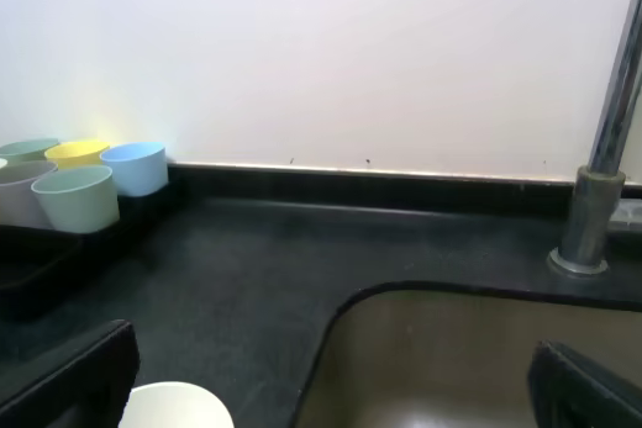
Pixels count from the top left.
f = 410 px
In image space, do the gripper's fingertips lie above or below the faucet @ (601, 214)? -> In the 2D image, the gripper's fingertips are below the faucet @ (601, 214).
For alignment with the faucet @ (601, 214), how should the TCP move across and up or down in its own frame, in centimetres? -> In the gripper's own frame, pointing the fingers straight at the faucet @ (601, 214) calls for a shift of 23.9 cm to the right and 9.9 cm down.
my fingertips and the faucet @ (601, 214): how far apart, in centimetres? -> The distance from the fingertips to the faucet @ (601, 214) is 36.3 cm.
